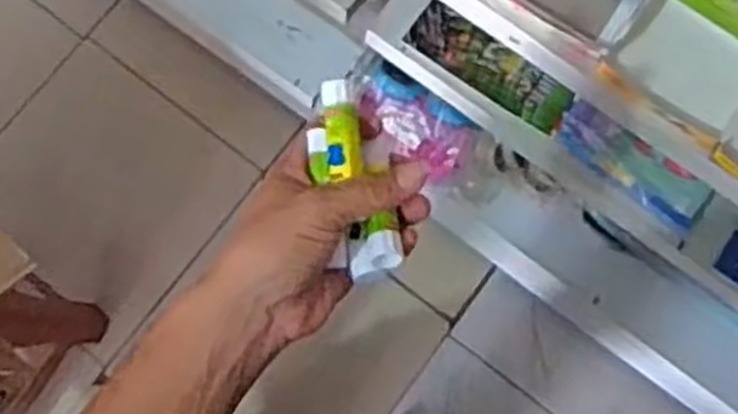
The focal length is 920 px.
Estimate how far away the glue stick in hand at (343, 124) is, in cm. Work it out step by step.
Endpoints: (335, 79), (347, 180)
True size ≈ 5.9 cm
Size in the image = sqrt((347 - 335)^2 + (180 - 79)^2) = 102 px
Depth = focal length * true size / size in the image = 920 * 5.9 / 102 = 53.2 cm
